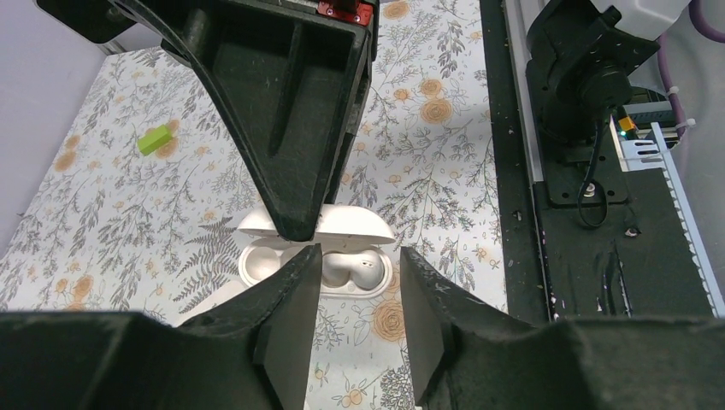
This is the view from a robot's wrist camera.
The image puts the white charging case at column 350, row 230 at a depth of 14 cm.
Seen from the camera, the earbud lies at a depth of 15 cm.
